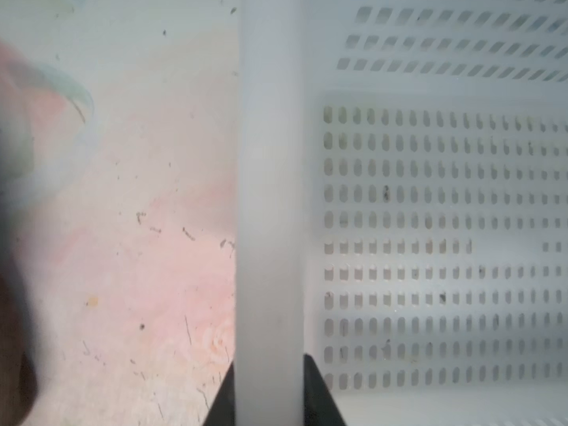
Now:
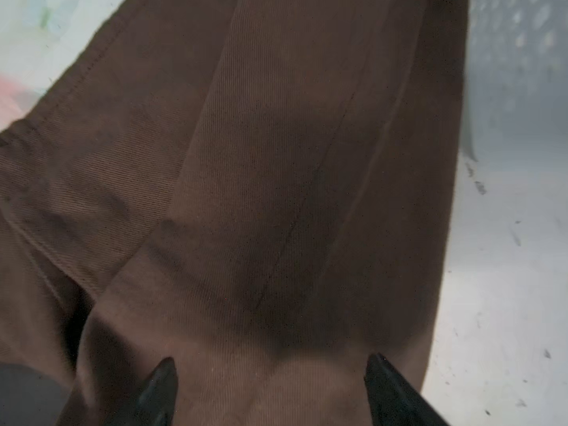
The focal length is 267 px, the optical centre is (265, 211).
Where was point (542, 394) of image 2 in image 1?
out of view
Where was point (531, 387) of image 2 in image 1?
out of view
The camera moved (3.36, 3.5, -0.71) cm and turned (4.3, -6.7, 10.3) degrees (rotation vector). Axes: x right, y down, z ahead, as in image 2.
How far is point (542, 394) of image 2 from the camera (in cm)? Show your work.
Same point in image 1: out of view, so can't triangulate
Depth: about 15.8 cm
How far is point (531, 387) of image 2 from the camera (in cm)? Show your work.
Same point in image 1: out of view, so can't triangulate
Depth: about 15.9 cm
